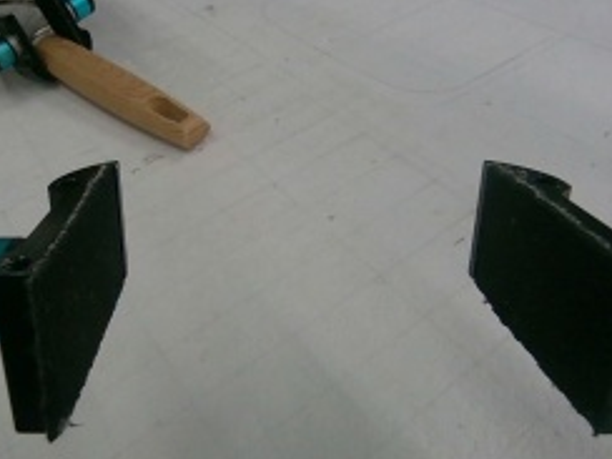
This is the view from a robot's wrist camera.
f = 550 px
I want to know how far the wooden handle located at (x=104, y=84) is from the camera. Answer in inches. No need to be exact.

Somewhere near 10 inches.

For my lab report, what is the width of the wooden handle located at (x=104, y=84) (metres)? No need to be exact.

Probably around 0.02 metres.

